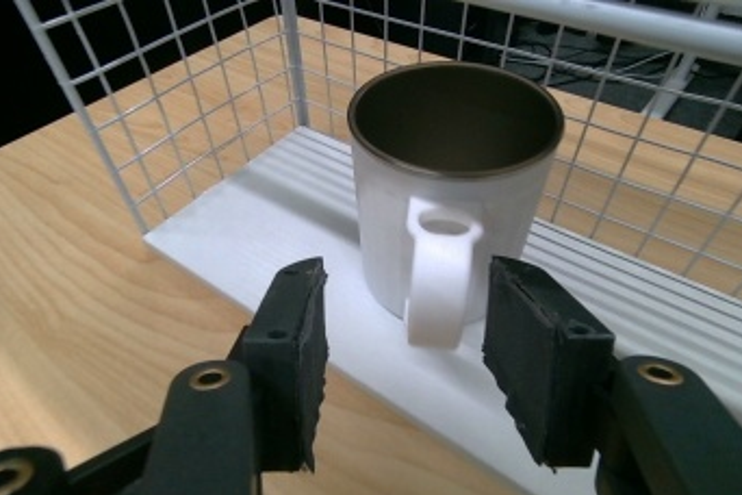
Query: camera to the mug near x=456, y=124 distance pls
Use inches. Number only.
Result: 10
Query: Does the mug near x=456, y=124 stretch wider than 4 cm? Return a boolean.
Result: true
